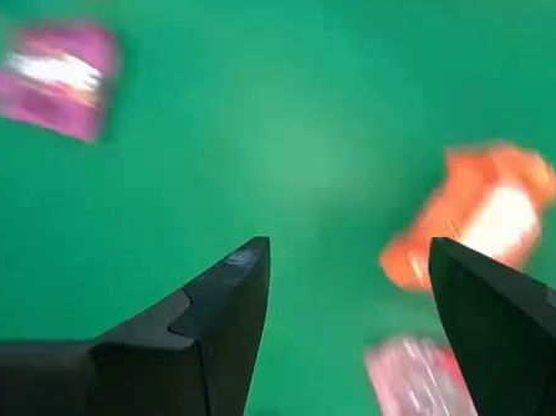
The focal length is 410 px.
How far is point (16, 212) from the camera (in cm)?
26.5
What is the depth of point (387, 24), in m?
0.206
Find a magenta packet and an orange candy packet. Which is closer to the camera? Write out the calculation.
Magenta packet: at (62, 63), depth ≈ 24.6 cm
Orange candy packet: at (493, 198), depth ≈ 17.0 cm
Comparison: 17.0 < 24.6
Closer: orange candy packet
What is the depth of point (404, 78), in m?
0.203
